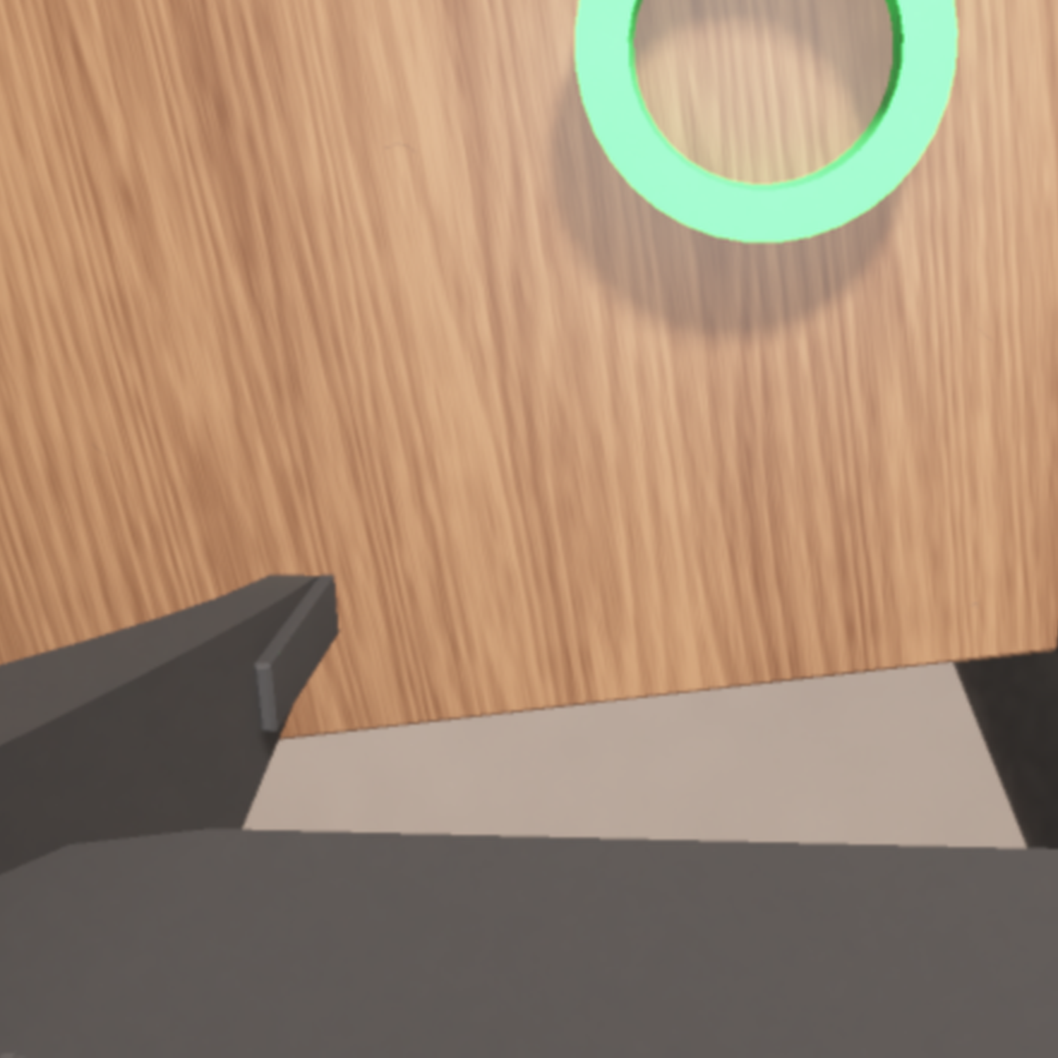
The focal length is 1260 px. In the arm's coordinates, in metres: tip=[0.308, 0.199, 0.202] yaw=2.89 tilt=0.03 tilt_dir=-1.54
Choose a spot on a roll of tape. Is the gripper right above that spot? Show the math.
Roll of tape: at (768, 205)
Going straight down, the gripper lands at: (716, 243)
Error right in the picture ≈ 0.015 m
Error up in the picture ≈ 0.014 m
Picture right, in the arm's axes = (cos(yaw), sin(yaw)) = (cos(2.89), sin(2.89)) = (-0.969, 0.249)
Picture up, in the arm's axes = (-sin(yaw), cos(yaw)) = (-0.249, -0.969)
Move = error right · picture right + error up · picture up = 0.015 · (-0.969, 0.249) + 0.014 · (-0.249, -0.969) = (-0.018, -0.010) m
Goal = tip + move = (0.308, 0.199) + (-0.018, -0.010) = (0.290, 0.189) m
Length of the move = √((-0.018)² + (-0.010)²) = 0.021 m
Lined up (within 0.02 m)? 0.021 ≥ 0.02, so no
